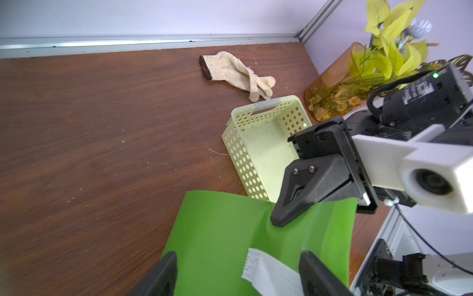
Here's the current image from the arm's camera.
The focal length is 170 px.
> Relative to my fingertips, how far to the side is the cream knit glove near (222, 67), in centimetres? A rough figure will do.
From here, 4 cm to the left.
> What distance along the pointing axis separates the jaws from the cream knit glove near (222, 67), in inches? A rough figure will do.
About 17 in, forward only.
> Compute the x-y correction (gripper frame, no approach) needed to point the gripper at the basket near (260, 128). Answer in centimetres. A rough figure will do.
The gripper should go 6 cm to the right and 4 cm down.
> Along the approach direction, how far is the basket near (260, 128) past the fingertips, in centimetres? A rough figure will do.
Looks like 37 cm.
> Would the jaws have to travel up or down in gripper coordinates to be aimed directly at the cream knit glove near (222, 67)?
Go up.
